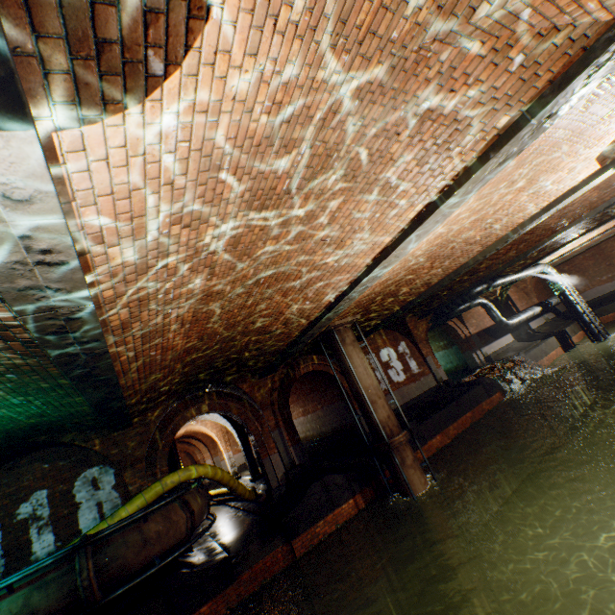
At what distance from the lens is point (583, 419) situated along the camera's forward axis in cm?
1747

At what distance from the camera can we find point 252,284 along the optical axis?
5.36 m

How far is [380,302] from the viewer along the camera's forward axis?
1088cm

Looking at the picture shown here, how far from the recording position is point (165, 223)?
116 inches

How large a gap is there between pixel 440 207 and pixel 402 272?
14.1ft

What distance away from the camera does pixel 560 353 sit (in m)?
20.0

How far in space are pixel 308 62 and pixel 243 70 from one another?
53cm

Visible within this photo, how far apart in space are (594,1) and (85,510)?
14288 mm

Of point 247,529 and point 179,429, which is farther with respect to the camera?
point 179,429

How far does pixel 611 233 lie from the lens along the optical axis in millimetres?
21031

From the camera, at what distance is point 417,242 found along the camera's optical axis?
18.1 feet

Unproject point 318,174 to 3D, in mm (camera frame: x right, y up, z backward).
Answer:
(125, 1511, -3490)

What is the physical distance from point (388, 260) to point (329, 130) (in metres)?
3.18

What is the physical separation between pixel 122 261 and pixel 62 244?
77cm

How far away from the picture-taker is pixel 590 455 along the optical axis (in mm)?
14562

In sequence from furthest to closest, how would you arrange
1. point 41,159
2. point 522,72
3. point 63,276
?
point 522,72, point 63,276, point 41,159

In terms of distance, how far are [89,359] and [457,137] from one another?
5475mm

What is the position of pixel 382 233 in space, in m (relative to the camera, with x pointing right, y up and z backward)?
(1.25, 1.22, -5.09)

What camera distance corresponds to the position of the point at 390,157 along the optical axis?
3643 mm

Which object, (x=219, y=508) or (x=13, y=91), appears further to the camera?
(x=219, y=508)

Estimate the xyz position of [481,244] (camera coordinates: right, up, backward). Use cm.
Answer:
(491, 177, -865)

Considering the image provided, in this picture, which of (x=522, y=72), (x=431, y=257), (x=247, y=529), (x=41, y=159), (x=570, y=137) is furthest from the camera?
(x=247, y=529)
